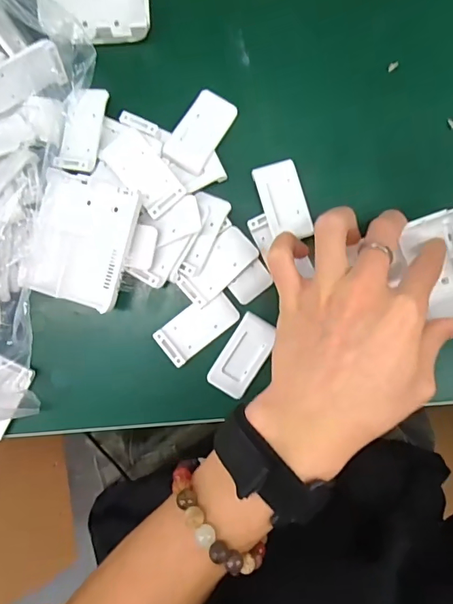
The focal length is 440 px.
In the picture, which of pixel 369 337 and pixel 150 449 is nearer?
pixel 369 337

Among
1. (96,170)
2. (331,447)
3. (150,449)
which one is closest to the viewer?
(331,447)

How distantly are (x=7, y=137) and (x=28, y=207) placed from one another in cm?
4.8

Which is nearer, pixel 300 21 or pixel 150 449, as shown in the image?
pixel 300 21

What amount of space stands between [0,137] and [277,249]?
19.3cm

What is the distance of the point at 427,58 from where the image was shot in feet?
0.992

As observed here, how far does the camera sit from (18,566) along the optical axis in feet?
2.448

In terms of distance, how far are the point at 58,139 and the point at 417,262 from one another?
24.0 centimetres

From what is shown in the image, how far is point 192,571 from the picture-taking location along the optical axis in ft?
0.758

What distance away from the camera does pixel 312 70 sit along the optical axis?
12.09 inches

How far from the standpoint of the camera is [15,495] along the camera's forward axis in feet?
2.494

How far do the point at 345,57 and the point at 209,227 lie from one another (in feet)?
0.497

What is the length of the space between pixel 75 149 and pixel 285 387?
203 mm

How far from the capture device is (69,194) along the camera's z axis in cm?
29.0

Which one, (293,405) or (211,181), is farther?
(211,181)

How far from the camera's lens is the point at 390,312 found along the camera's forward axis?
0.229 m

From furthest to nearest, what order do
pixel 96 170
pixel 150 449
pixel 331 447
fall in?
pixel 150 449
pixel 96 170
pixel 331 447

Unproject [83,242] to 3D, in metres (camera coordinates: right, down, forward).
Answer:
(-0.093, -0.039, 0.287)

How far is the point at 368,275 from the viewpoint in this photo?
241 mm

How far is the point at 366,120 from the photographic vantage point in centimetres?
31.0

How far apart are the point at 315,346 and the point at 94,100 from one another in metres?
0.209

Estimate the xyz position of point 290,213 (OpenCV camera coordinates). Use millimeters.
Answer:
(42, -59, 295)

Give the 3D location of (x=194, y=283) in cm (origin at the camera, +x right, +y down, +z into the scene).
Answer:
(-2.1, -1.2, 29.4)
